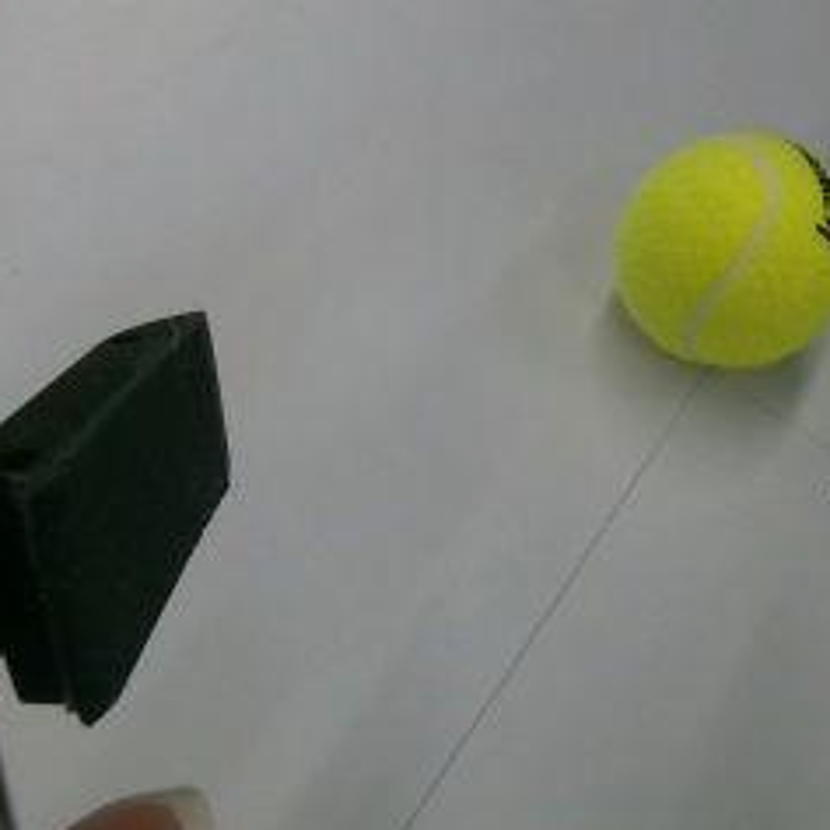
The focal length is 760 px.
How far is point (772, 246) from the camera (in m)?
0.191
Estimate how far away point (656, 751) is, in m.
0.185
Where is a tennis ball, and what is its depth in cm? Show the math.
Position in the image: (737, 236)
Edges: (737, 134), (737, 365)
Size in pixels = 365 - 134 = 231 px
Physical size ~ 6.3 cm
Distance from the camera = focal length * physical size / size in pixels = 760 * 6.3 / 231 = 20.7 cm
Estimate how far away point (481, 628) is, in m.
0.195
